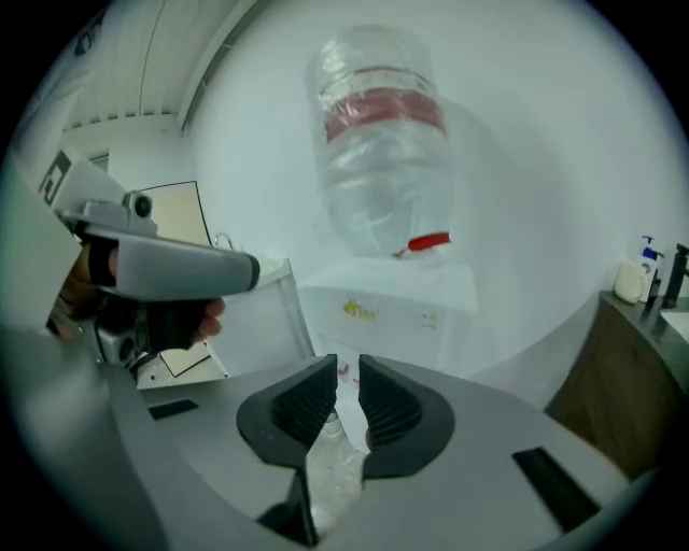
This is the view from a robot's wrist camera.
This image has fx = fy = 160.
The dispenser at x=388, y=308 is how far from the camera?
196 millimetres
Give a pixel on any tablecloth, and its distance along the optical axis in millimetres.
not found
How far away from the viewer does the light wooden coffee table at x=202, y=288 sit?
light wooden coffee table not visible
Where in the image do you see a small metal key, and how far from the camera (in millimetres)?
no small metal key visible
